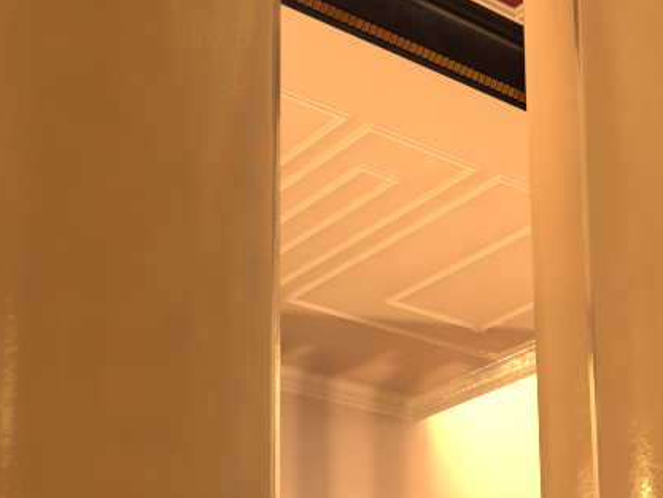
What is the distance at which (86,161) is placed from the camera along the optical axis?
1135 millimetres

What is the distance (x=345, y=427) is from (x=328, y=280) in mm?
2255

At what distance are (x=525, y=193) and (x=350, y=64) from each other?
6.13ft

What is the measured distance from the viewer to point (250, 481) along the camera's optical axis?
1119 millimetres

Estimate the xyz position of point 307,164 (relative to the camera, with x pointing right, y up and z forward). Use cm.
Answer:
(-16, 49, 882)

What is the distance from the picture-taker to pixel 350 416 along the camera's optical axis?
12.3 m

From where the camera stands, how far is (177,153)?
1168mm

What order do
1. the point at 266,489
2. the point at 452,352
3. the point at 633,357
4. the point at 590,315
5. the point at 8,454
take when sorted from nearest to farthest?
the point at 633,357 → the point at 590,315 → the point at 8,454 → the point at 266,489 → the point at 452,352

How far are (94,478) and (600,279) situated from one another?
1.90ft

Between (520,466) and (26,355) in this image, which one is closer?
(26,355)

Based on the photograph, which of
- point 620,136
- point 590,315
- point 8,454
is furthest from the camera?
point 8,454

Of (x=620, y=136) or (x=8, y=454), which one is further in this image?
(x=8, y=454)

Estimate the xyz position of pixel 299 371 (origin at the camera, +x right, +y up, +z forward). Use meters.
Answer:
(-0.27, -1.04, 12.04)

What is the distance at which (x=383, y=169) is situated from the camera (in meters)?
8.90

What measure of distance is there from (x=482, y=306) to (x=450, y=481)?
254 centimetres

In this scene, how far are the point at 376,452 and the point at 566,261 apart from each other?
1074 centimetres

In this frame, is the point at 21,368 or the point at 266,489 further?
the point at 266,489

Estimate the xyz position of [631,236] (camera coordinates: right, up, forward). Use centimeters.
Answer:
(11, 0, 52)

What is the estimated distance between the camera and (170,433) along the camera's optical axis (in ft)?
3.50

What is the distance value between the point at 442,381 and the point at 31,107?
1134 cm

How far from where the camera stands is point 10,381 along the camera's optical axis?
1.06 metres

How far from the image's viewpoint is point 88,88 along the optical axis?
1.16m

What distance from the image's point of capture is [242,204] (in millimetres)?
1206
